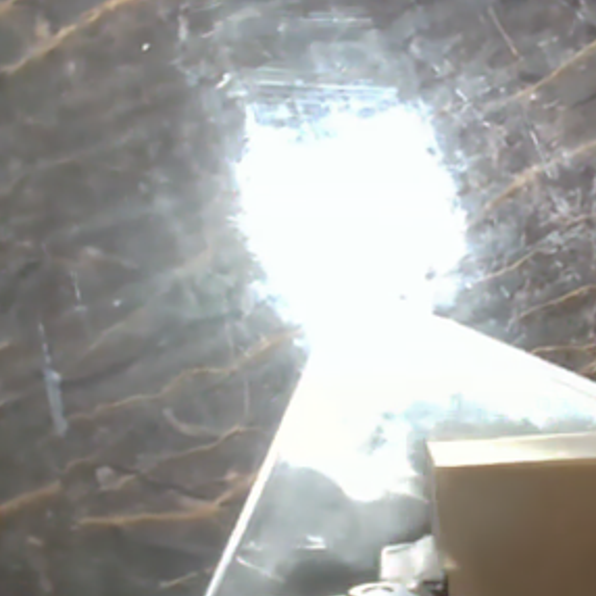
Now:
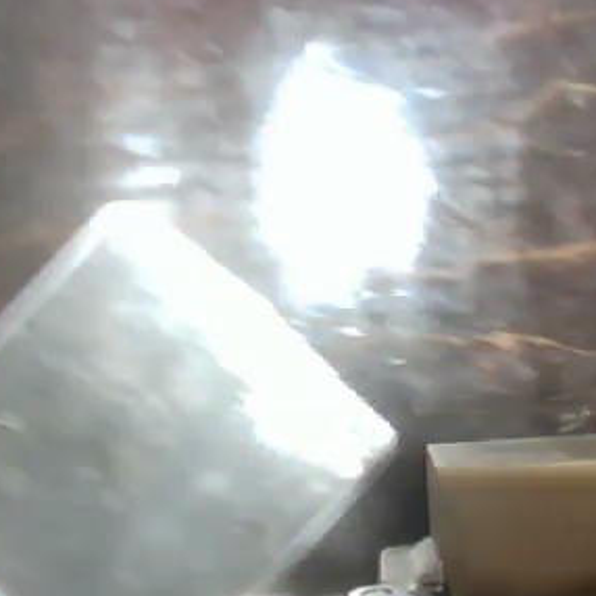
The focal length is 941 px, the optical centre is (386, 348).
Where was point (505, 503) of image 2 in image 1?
moved
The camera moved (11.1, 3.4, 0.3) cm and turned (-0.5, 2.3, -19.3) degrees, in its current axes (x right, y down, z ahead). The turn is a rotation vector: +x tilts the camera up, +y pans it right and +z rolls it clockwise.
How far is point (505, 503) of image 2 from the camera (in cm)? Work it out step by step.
Match in image 1: it moved, so can't triangulate
Estimated depth ≈ 19.7 cm
